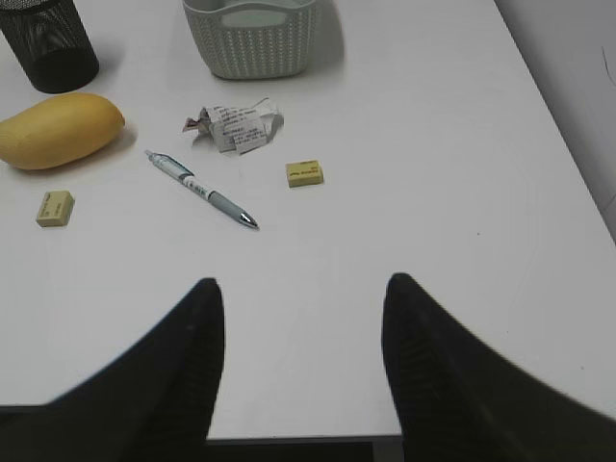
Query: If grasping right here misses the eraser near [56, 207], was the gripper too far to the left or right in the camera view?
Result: right
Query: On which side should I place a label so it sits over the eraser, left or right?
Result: left
